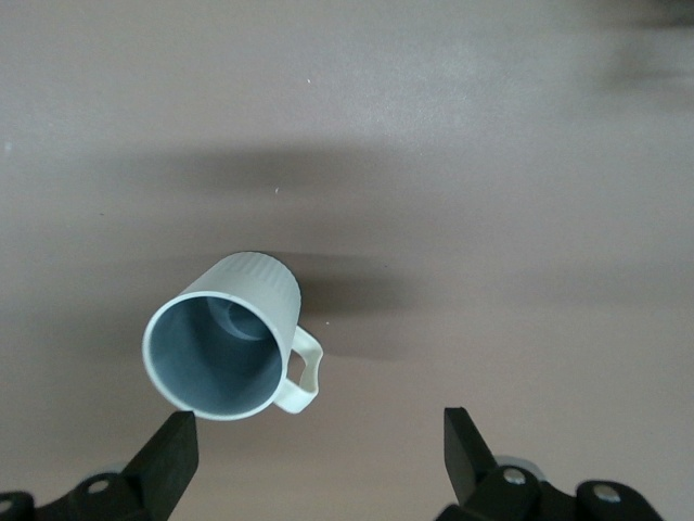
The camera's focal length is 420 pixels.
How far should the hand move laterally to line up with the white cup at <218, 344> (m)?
left by 0.088
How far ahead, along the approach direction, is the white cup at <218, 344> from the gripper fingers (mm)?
154
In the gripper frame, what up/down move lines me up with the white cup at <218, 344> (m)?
down by 0.021
